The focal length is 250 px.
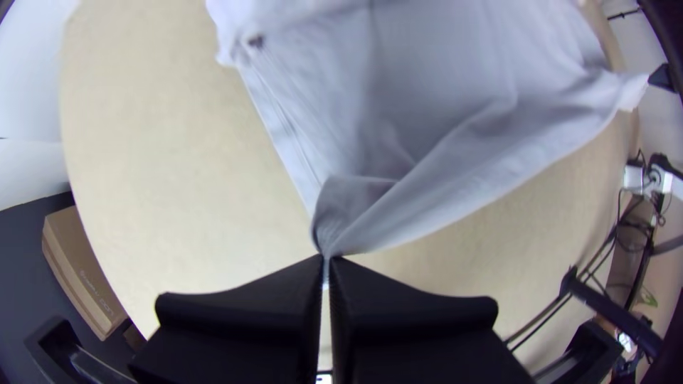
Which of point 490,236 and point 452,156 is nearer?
point 452,156

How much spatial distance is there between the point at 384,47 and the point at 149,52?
0.747 feet

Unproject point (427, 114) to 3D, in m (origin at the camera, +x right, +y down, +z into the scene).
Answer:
(0.085, -0.067, 0.185)

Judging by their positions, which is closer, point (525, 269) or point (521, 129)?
point (521, 129)

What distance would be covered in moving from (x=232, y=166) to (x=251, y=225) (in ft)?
0.170

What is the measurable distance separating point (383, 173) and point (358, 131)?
3.9 cm

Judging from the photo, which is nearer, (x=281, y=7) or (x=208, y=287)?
(x=281, y=7)

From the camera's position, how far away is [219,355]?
0.121ft

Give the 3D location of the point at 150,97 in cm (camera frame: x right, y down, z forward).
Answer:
(-16.7, -9.3, 17.6)

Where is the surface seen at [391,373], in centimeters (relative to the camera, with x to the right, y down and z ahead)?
(1.2, 3.2, 3.4)

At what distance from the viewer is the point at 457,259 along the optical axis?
209 millimetres

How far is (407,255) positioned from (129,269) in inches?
11.69

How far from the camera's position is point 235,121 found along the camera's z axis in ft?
0.604

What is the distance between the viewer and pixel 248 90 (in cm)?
18.0

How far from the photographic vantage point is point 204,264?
7.96 inches

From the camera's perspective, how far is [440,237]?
20.4 centimetres

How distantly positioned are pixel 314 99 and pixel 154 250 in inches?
8.28

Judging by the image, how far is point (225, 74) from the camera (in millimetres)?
177

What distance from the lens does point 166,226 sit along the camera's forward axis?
0.196 m

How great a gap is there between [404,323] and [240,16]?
240 millimetres

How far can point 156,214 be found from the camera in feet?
0.637
